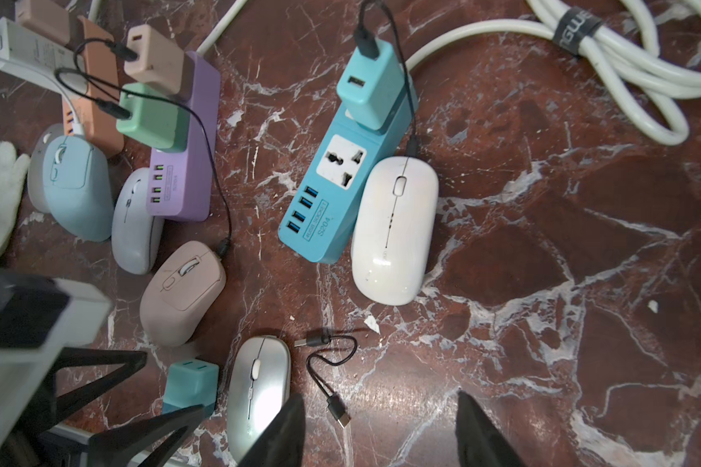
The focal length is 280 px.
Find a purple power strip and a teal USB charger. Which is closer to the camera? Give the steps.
Purple power strip: at (178, 187), depth ~ 27.5 cm
Teal USB charger: at (372, 79), depth ~ 17.6 cm
Comparison: 17.6 < 27.5
Closer to the camera: teal USB charger
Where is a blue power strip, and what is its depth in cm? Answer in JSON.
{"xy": [317, 226], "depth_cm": 23.0}
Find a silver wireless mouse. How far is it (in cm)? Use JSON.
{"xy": [261, 367], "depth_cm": 24.5}
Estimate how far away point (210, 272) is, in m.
0.269
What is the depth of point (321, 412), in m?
0.248
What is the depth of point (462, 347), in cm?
22.1
